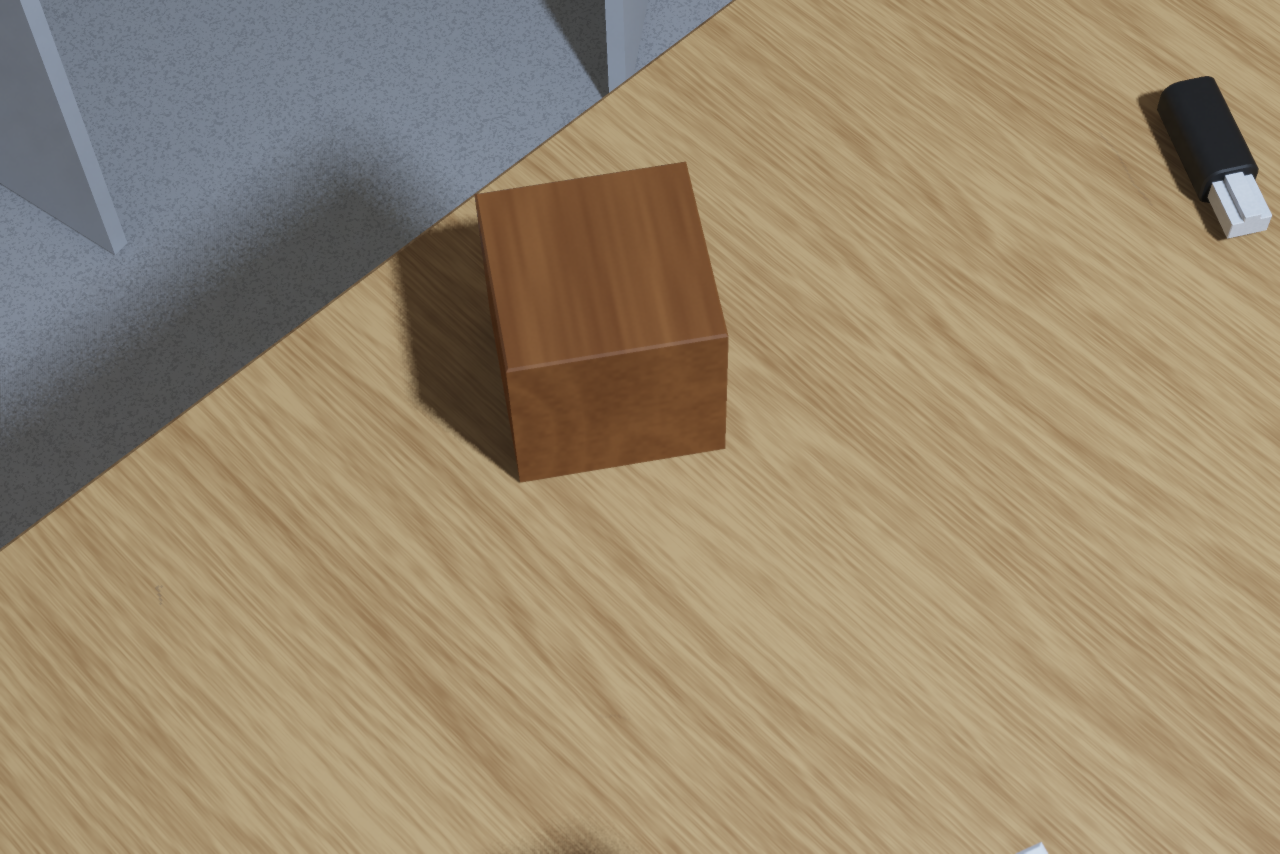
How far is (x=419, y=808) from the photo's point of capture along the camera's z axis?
535mm

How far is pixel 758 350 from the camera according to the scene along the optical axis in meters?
0.601

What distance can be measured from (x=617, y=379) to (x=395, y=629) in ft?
0.279

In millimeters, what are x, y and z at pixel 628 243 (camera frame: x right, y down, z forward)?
(-3, -46, 553)

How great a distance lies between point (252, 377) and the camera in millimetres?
599

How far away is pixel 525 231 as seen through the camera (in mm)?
556

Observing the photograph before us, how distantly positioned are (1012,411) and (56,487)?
45.97 inches

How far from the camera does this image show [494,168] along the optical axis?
5.830ft

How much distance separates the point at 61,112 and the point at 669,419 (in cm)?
112.6

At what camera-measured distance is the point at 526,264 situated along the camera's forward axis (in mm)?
550

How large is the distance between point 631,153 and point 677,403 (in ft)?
0.345

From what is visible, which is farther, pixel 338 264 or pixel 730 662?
pixel 338 264

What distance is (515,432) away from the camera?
1.833ft

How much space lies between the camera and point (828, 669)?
552mm

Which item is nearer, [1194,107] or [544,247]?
[544,247]

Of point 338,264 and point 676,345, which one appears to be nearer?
point 676,345

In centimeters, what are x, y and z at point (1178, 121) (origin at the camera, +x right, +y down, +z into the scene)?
(15.1, -8.6, 62.4)

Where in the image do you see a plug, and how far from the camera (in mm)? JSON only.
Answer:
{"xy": [1214, 154], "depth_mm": 614}
